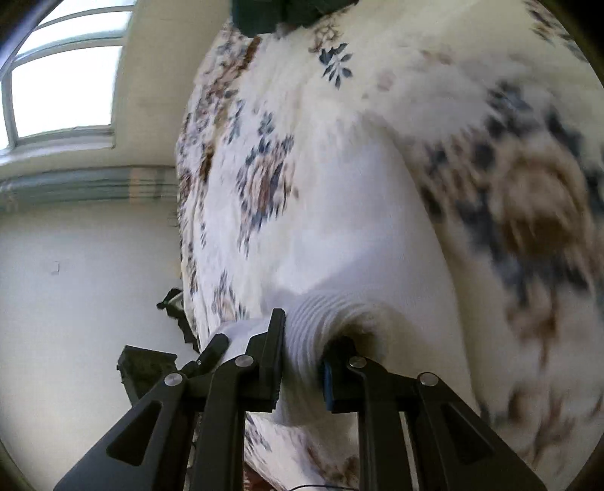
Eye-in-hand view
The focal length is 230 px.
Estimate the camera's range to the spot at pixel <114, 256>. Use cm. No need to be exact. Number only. 143
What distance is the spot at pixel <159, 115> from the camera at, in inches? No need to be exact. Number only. 39
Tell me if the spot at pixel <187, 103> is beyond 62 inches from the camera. no
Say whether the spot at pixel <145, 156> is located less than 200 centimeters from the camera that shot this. yes
